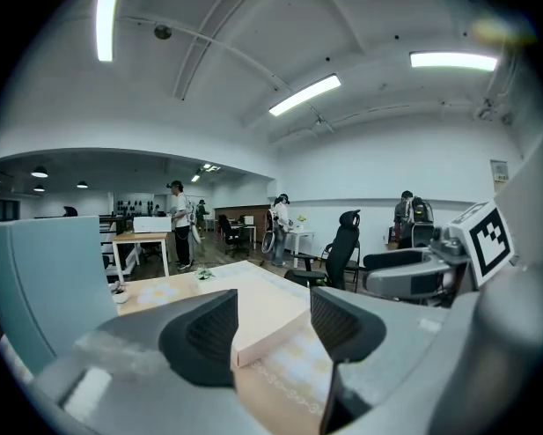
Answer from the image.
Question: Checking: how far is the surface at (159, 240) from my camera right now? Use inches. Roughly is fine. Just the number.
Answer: 59

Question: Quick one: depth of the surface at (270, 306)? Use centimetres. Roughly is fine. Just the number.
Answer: 33

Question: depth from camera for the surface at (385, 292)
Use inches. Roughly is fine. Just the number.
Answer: 4

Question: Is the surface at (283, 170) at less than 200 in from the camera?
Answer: Yes.

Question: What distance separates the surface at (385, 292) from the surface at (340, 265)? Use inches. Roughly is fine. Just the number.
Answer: 40

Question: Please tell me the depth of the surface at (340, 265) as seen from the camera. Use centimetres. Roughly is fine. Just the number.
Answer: 96

